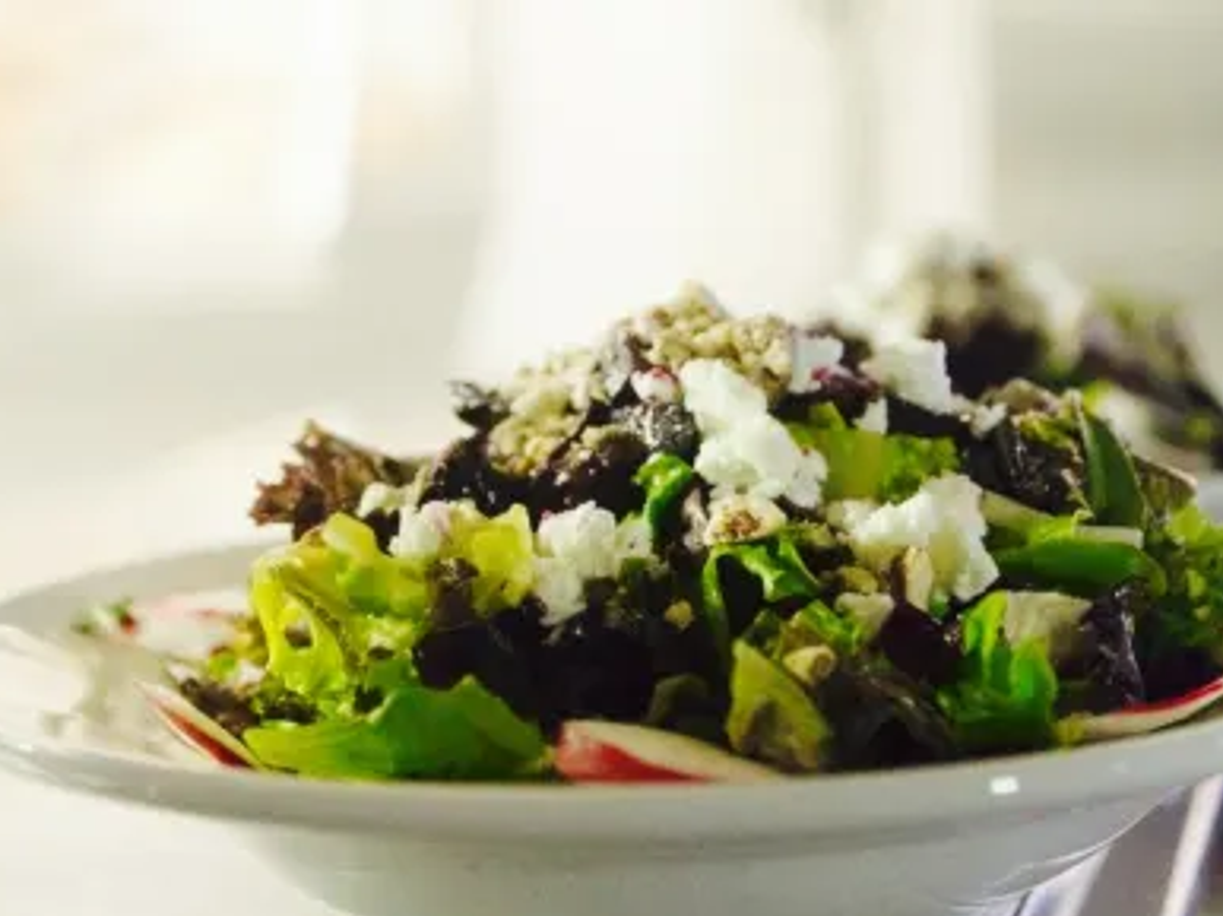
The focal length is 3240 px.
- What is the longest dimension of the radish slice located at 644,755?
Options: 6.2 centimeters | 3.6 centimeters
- 3.6 centimeters
